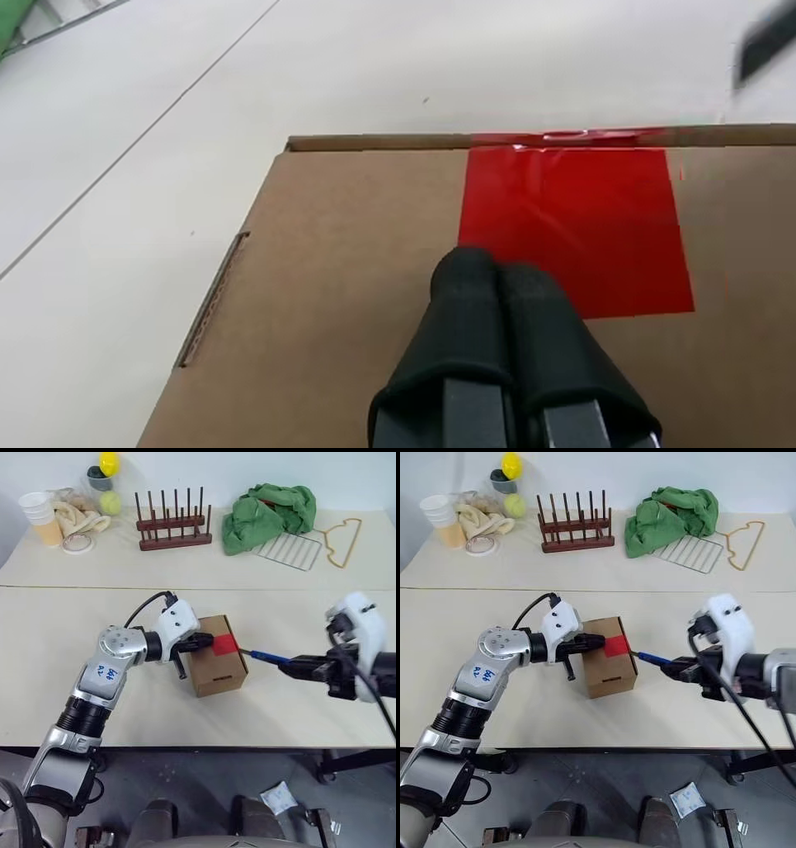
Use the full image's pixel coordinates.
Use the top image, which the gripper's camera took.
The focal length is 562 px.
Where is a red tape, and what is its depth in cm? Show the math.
Pixel: (581, 227)
Edges: (459, 231), (680, 234)
Span in the image = √((680 - 459)² + (234 - 231)²) = 221 px
Actual span ≈ 4.5 cm
Distance from the camera = focal length · actual span / span in the image = 562 · 4.5 / 221 = 11.4 cm
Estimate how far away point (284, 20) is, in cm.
34.9
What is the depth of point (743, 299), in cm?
9.9
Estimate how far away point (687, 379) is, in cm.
9.1
